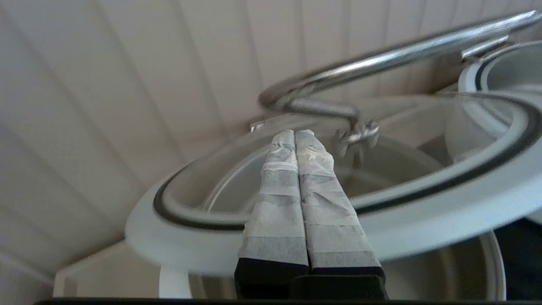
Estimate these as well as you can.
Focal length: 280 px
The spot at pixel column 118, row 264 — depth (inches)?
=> It's roughly 18in from the lens.
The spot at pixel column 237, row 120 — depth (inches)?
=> The depth is 16in.
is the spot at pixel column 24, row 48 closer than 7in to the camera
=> no
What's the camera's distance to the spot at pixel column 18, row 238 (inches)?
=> 15in.
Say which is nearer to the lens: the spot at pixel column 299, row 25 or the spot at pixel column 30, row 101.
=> The spot at pixel column 30, row 101, by the look of it.
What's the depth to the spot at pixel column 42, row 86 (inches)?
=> That's 11in.
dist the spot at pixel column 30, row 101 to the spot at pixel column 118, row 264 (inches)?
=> 11in
